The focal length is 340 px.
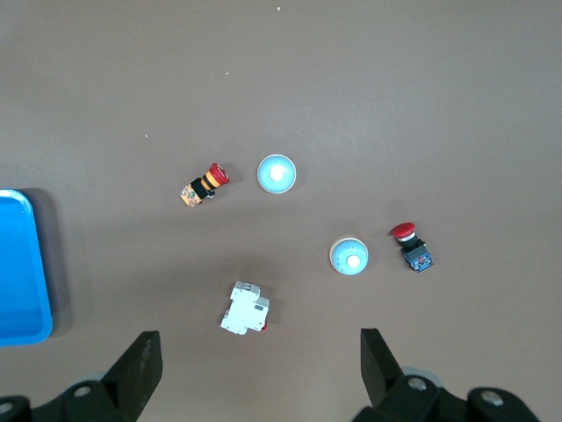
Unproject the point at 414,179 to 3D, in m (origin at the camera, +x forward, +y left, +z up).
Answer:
(0.565, -0.218, 0.054)

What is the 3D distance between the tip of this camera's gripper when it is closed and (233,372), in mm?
508

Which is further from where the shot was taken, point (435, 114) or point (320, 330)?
point (320, 330)

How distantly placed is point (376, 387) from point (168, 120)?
0.53 meters

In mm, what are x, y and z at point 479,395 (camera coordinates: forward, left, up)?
(98, -57, -53)

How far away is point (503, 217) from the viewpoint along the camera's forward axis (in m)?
0.57

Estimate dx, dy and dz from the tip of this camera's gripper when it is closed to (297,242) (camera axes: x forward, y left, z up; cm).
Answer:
(41.6, -3.5, 0.9)

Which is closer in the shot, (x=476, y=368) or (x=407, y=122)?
(x=407, y=122)

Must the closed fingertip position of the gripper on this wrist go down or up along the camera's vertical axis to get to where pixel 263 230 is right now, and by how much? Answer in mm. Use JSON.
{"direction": "up", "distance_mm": 29}

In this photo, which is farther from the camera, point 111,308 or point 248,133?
point 111,308

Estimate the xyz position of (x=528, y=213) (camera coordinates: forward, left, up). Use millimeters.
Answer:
(570, -415, -1)

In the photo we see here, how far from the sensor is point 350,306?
0.59 metres

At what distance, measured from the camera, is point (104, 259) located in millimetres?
584

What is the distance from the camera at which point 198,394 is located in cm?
61.6

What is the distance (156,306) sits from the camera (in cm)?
59.5

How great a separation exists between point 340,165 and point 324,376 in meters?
0.38

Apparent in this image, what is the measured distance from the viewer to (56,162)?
22.16 inches

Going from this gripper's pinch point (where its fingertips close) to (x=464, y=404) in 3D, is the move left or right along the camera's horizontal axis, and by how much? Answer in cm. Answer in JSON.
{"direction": "right", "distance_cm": 6.5}

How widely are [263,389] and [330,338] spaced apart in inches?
6.14

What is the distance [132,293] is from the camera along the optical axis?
59.2cm

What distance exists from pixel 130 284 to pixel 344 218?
0.39 meters

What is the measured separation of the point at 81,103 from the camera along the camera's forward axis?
55.1cm

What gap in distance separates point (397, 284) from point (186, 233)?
14.69 inches

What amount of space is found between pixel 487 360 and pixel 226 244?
511mm

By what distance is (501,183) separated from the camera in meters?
0.56
